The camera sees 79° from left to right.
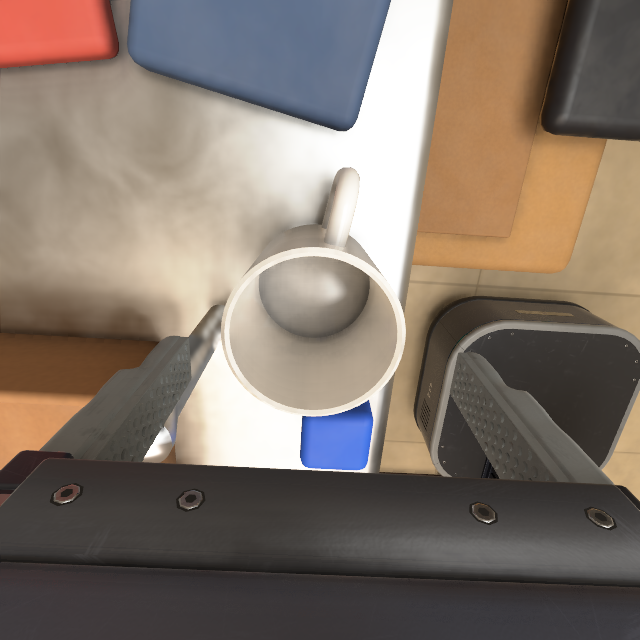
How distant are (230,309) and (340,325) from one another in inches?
4.57

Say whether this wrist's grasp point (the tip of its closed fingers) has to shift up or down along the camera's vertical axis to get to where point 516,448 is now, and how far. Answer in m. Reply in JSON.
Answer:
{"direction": "down", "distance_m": 0.018}

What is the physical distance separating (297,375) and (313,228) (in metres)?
0.090

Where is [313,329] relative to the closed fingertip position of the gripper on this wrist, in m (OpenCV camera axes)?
(-0.006, -0.012, 0.121)

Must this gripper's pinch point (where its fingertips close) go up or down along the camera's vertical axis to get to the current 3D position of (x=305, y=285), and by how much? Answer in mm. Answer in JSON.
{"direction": "up", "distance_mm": 43}

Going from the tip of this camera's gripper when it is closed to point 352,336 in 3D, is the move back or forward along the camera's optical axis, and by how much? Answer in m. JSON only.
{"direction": "forward", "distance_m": 0.102}

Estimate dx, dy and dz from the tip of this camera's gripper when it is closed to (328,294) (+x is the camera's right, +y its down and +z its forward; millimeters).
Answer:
(5, -37, 111)

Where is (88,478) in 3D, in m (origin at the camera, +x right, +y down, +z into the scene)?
(-0.041, 0.028, 0.069)

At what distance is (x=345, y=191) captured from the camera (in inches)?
6.95

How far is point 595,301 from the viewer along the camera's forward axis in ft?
3.650

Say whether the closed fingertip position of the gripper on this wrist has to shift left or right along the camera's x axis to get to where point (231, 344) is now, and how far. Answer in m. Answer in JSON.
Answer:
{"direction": "left", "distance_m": 0.045}

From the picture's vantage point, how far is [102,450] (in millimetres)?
94

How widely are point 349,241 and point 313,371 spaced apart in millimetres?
82

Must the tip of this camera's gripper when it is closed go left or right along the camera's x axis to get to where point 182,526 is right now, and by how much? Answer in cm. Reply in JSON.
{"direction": "left", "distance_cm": 2.3}

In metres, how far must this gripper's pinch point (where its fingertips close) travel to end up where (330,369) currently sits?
0.078

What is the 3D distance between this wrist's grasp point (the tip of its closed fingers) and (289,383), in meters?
0.065

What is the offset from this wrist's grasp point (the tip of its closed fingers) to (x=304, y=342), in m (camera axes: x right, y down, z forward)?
(-0.012, -0.003, 0.114)

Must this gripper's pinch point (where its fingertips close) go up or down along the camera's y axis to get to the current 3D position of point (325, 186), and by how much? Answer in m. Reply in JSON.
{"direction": "up", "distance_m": 0.107}

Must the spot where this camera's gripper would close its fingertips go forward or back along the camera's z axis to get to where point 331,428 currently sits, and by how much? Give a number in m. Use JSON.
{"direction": "forward", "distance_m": 0.100}

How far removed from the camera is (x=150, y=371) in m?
0.129
